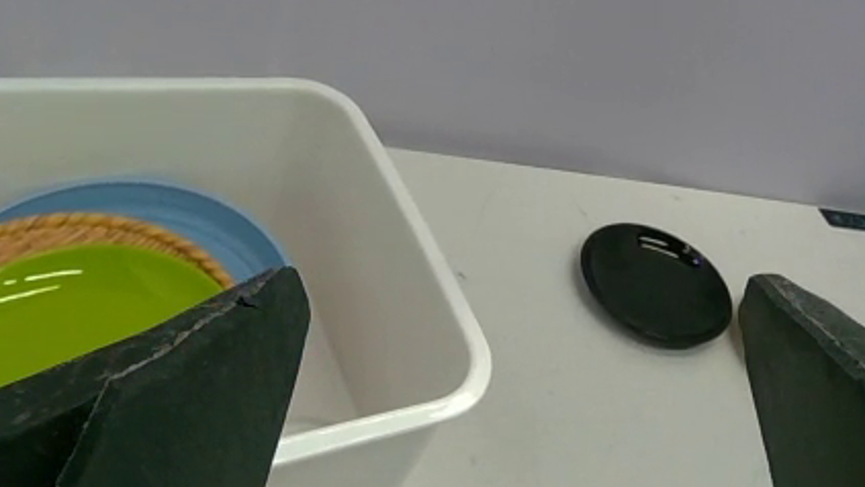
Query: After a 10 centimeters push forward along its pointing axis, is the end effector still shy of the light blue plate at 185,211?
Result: yes
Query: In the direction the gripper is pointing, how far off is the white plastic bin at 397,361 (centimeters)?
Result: That'd be 14.2 centimeters.
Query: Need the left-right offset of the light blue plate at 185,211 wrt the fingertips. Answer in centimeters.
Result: Should be 22.4 centimeters to the left.
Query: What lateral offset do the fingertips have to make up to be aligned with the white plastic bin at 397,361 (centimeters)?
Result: 8.4 centimeters to the left, more or less.
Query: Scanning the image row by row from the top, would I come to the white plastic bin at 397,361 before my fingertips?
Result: No.
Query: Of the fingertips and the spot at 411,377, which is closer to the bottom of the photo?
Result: The spot at 411,377 is nearer the bottom of the photo than the fingertips.
